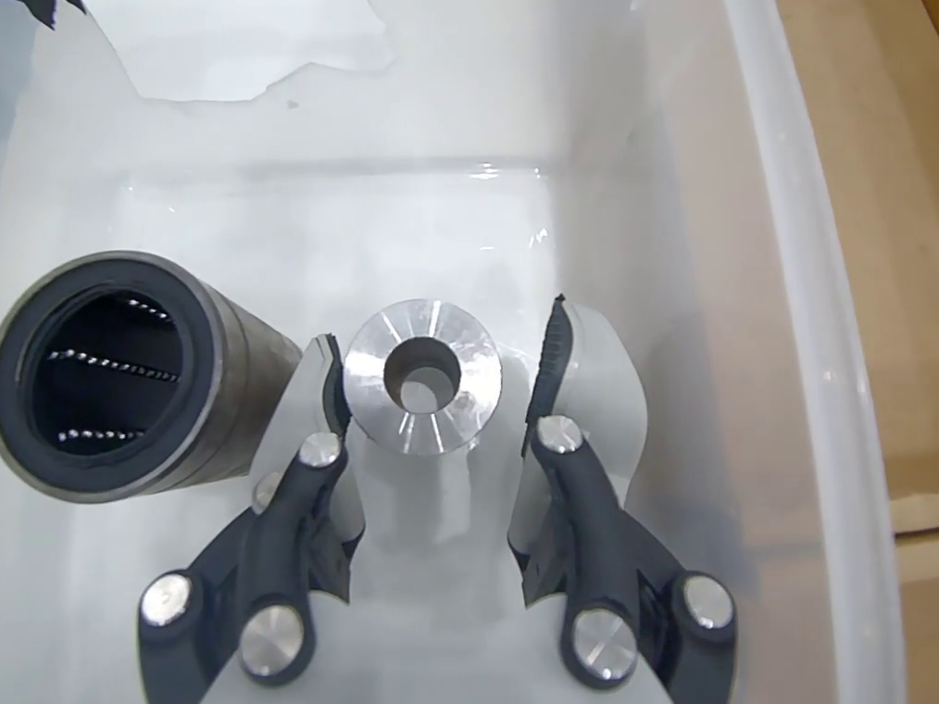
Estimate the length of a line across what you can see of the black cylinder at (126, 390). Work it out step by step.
Actual size ≈ 5.0 cm
Endpoints: (75, 500), (184, 269)
Size in the image = √((184 − 75)² + (500 − 269)²) = 255 px
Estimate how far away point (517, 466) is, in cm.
15.6
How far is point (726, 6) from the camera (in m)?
0.078
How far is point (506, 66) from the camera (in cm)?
13.1
